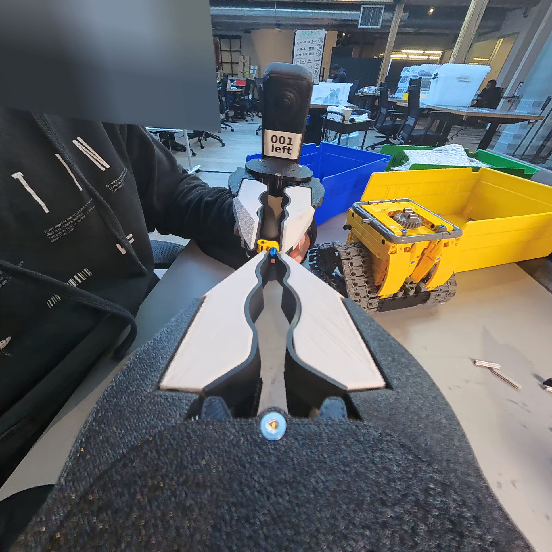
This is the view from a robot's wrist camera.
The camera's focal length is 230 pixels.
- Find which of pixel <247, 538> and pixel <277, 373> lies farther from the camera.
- Pixel <277, 373>.
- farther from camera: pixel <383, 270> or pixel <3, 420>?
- Pixel <383, 270>.
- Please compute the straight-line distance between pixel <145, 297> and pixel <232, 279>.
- 255 mm.
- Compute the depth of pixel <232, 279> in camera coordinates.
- 107 mm.
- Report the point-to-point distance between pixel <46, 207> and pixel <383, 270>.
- 329 mm.
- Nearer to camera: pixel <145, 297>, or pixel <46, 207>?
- Pixel <46, 207>.
